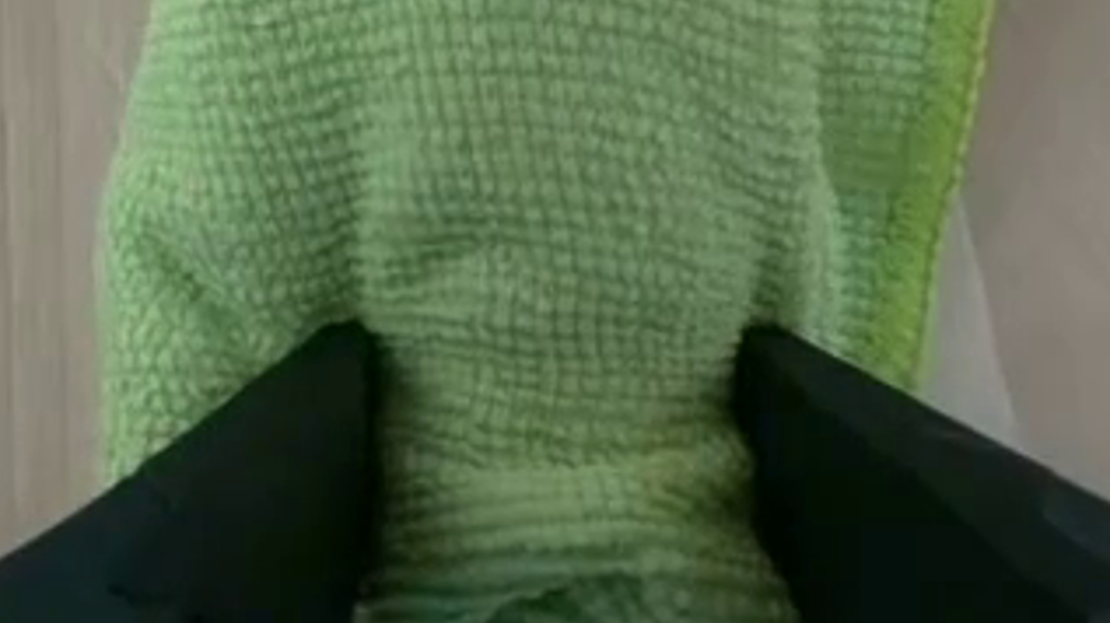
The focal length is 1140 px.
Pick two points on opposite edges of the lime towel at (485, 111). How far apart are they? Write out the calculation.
True span ≈ 8.9 cm
Endpoints: (142, 63), (961, 178)
Apparent span = √((961 − 142)² + (178 − 63)²) = 827 px
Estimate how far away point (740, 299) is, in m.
0.10
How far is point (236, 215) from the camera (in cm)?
10.2
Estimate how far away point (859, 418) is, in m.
0.08
